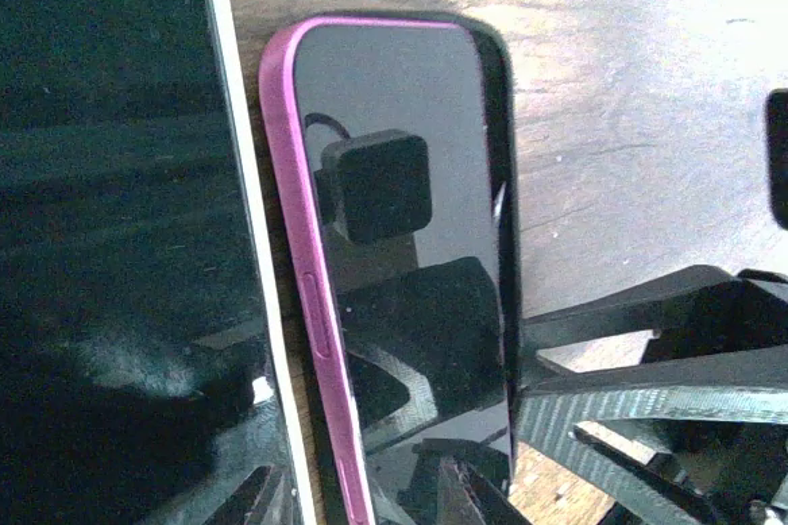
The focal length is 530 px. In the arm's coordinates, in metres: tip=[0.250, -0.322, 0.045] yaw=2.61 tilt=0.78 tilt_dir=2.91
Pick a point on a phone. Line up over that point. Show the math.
Phone: pixel (387, 105)
Spot straight below the gripper: (286, 448)
Offset right in the picture ≈ 0.030 m
Offset up in the picture ≈ 0.071 m
Picture right, in the arm's axes = (cos(yaw), sin(yaw)) = (cos(2.61), sin(2.61)) = (-0.862, 0.507)
Picture up, in the arm's axes = (-sin(yaw), cos(yaw)) = (-0.507, -0.862)
Move = offset right · picture right + offset up · picture up = 0.030 · (-0.862, 0.507) + 0.071 · (-0.507, -0.862) = (-0.062, -0.046) m
Target = tip + move = (0.250, -0.322) + (-0.062, -0.046) = (0.188, -0.368) m
Length of the move = √((-0.062)² + (-0.046)²) = 0.077 m
Lined up before the move (within 0.02 m)? 0.077 ≥ 0.02, so no
